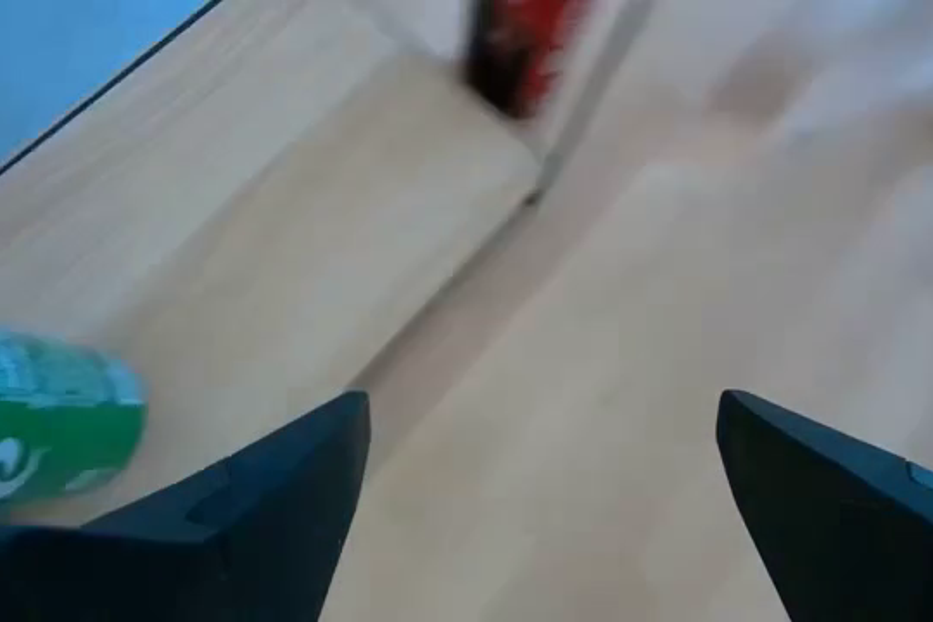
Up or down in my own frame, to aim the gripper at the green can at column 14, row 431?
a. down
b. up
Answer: a.
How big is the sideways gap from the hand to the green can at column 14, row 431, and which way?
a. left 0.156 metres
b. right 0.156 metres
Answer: a.
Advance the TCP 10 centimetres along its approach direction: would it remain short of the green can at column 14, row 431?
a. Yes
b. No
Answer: b.
